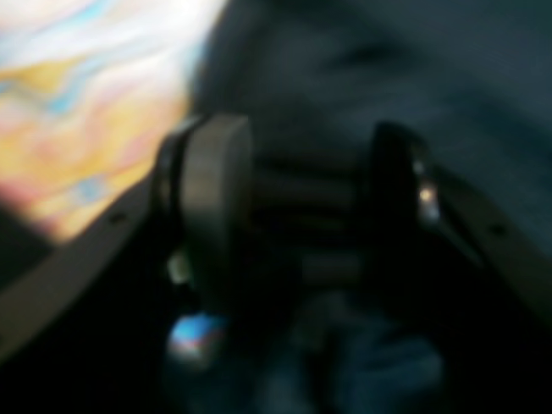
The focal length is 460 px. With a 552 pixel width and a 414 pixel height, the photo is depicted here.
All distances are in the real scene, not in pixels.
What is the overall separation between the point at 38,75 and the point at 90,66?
14mm

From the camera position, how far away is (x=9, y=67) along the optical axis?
0.13 meters

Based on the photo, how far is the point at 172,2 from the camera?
14.2cm

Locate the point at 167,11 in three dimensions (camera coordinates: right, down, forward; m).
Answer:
(-0.033, -0.060, 0.141)

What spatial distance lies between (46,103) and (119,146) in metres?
0.02

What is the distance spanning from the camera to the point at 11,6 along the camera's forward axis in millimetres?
130

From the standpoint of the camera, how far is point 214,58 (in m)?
0.14

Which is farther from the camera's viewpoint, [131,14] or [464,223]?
[131,14]

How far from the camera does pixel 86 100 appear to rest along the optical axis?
13.6 centimetres

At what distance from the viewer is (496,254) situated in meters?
0.07

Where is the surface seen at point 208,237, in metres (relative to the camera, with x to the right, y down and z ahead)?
(-0.013, 0.006, 0.090)

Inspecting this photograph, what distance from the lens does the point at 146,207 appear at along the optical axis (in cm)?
8.7

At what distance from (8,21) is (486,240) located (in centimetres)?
13.5

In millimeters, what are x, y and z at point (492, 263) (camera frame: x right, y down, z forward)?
(32, 8, 68)

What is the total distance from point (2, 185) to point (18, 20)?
1.82 inches

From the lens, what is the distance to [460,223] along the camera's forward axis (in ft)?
0.26

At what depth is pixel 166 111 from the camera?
5.58 inches

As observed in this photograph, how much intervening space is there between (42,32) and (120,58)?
0.070 feet

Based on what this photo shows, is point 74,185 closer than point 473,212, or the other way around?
point 473,212

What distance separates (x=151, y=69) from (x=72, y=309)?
3.74 inches
